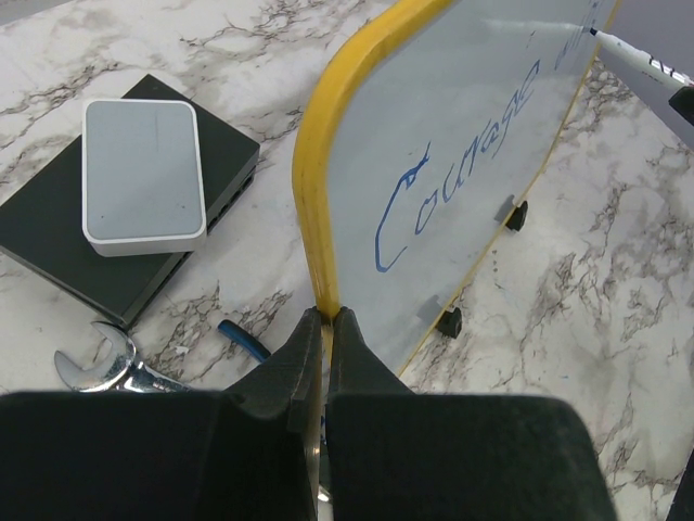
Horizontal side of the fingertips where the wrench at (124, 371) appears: left
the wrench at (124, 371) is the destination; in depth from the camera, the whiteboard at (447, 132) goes farther
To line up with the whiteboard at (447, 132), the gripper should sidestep right.
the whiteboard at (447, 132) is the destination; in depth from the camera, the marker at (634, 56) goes closer
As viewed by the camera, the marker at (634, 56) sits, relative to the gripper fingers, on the right.
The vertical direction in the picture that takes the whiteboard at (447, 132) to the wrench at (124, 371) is down.
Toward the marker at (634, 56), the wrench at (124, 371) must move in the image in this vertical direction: up.
